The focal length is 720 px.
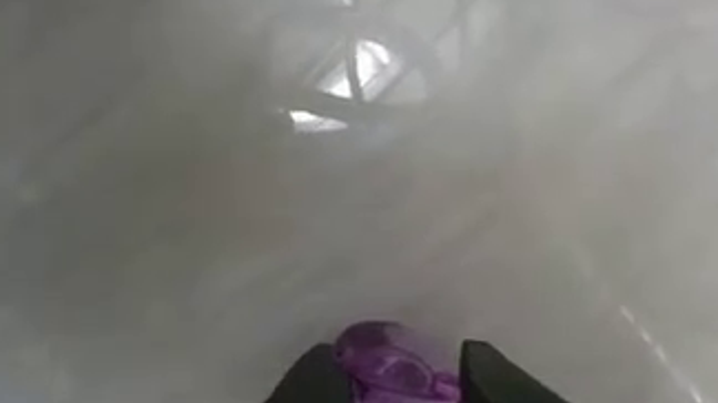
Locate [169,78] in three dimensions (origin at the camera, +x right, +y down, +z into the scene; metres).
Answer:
(-0.023, -0.014, 0.086)

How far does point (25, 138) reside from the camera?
83 mm

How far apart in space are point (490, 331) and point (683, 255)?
0.032 metres

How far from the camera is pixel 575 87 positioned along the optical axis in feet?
0.326

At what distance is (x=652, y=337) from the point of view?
0.113 metres

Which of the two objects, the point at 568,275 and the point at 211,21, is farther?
the point at 568,275

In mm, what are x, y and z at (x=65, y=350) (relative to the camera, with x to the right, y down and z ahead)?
(-38, 19, 90)

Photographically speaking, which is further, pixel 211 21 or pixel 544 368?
pixel 544 368

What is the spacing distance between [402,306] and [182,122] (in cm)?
3.9

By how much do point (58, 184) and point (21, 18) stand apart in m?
0.019

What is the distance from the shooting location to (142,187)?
3.46 inches

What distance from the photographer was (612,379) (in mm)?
113

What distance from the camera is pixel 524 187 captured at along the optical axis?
0.331 ft

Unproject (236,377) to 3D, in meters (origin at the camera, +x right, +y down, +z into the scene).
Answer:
(-0.017, 0.024, 0.097)

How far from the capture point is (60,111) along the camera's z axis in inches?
3.29

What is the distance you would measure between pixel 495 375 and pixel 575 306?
0.023 meters

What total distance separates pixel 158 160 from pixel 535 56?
5.1 centimetres

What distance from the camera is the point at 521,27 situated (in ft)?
0.313

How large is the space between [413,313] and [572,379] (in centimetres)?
3.0

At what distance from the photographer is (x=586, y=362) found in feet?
0.363
